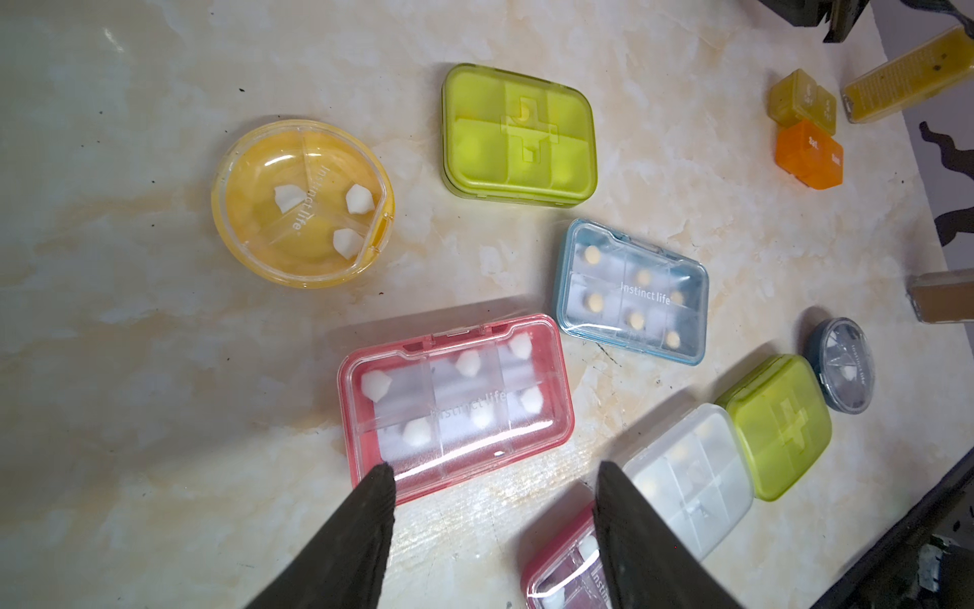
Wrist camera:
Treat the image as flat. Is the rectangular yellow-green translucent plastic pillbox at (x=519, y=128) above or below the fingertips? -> above
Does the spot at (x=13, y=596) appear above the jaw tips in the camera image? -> no
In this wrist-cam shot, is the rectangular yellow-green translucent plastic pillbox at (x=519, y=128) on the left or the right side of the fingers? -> right
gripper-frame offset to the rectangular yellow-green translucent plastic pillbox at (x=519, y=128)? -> 1.8 cm to the right, 8.0 cm up, 15.7 cm forward
